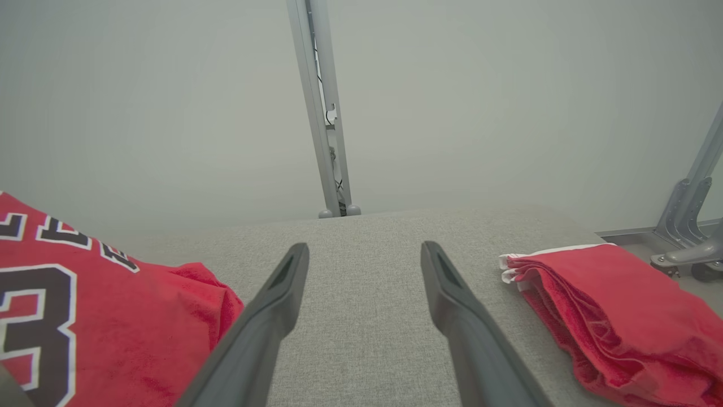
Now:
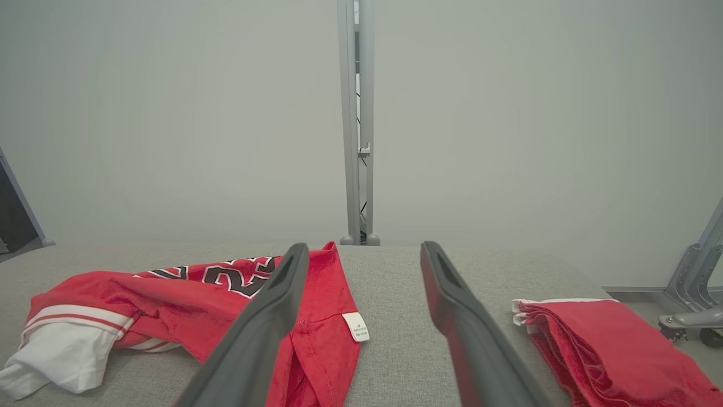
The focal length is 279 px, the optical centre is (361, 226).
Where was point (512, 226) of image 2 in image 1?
[497, 180]
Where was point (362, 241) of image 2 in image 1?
[342, 212]
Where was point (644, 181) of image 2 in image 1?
[630, 118]
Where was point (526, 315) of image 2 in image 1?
[516, 271]
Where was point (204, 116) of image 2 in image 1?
[147, 93]
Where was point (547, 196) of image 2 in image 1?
[530, 144]
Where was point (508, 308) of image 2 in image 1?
[496, 266]
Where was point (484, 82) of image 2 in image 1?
[454, 21]
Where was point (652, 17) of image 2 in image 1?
out of view
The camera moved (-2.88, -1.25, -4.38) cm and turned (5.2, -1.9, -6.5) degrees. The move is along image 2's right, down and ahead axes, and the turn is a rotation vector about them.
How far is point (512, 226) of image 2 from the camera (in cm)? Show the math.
In image 1: (497, 180)
Lens distortion: small
Without the rotation = (497, 180) rotated by (-5.2, 1.9, 6.5) degrees = (510, 221)
Shift in y = 221 - 226 = -5 px, too small to triangulate
Depth by eye ≈ 77.8 cm
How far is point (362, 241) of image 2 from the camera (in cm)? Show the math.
In image 1: (342, 212)
Lens distortion: small
Without the rotation = (342, 212) rotated by (-5.2, 1.9, 6.5) degrees = (352, 236)
Shift in x = 352 - 362 = -10 px
Pixels from centre = 352 - 361 = -9 px
Depth = (focal length × move right - pixels from centre × move ahead) / shift = (279 × (-2.88) - (-9) × (-4.38)) / (-10) = (-803.52 - 39.42) / (-10) = -842.94 / (-10) = 84.3 cm
